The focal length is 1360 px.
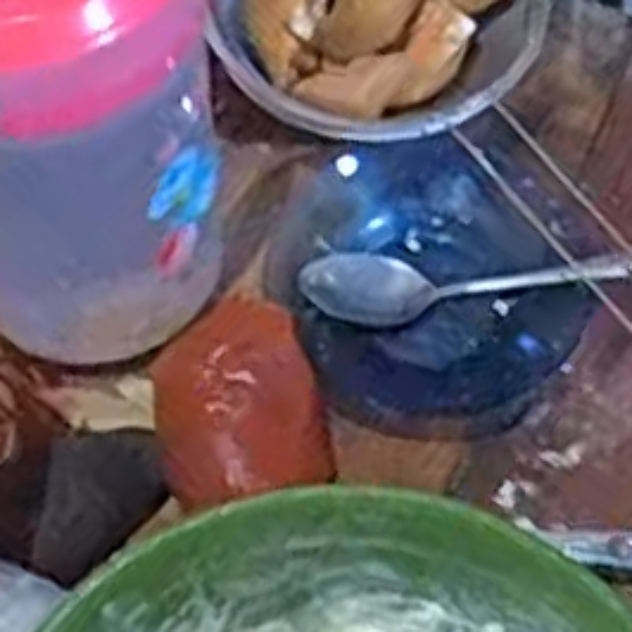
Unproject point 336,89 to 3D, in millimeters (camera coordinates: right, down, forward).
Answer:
(10, -111, 660)

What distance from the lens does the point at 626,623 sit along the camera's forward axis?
0.46m

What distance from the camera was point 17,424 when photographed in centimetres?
61.3

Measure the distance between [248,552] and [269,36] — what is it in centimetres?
28.0

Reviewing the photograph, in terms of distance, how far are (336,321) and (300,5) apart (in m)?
0.15

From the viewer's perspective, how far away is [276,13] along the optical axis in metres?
0.66

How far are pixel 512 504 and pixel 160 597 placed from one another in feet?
0.59

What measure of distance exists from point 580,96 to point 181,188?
10.83 inches

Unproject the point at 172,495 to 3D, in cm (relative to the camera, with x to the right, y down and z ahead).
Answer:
(-6.1, 7.5, 59.2)

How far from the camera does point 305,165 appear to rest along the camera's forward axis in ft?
2.33

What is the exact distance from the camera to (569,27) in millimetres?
758

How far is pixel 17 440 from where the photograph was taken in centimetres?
60.8

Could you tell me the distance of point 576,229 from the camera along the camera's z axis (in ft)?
2.11

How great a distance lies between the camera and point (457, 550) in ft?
1.57

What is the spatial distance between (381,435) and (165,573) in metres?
0.16

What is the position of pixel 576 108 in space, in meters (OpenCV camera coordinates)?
(0.139, -0.110, 0.714)

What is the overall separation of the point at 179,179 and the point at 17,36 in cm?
11.1

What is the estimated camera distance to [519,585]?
1.562ft
